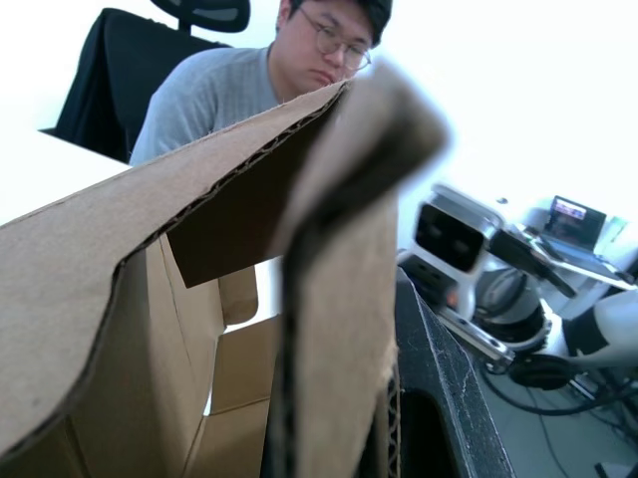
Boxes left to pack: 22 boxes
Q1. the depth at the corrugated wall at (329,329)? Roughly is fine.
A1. roughly 82 mm

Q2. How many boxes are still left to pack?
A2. There are 22 boxes left to pack.

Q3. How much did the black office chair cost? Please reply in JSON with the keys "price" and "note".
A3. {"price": null, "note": "The photo can't show what the chair cost."}

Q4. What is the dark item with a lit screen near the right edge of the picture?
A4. An open laptop

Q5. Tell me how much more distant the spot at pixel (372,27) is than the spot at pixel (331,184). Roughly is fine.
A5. roughly 651 mm

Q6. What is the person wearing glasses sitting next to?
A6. The person is next to a black office chair, which is just behind them on the left side of the picture.

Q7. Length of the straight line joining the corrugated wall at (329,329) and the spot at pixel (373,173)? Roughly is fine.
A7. roughly 36 mm

